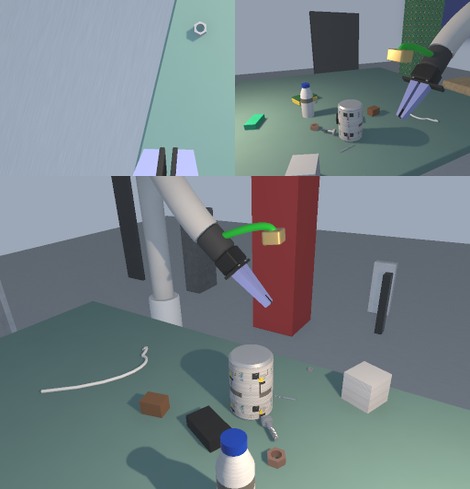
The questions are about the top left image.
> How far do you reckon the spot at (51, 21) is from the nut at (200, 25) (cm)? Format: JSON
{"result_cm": 84.9}
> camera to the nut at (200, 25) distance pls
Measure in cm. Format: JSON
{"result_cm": 25.0}
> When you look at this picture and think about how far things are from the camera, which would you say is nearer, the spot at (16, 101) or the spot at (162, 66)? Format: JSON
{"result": "spot at (162, 66)"}
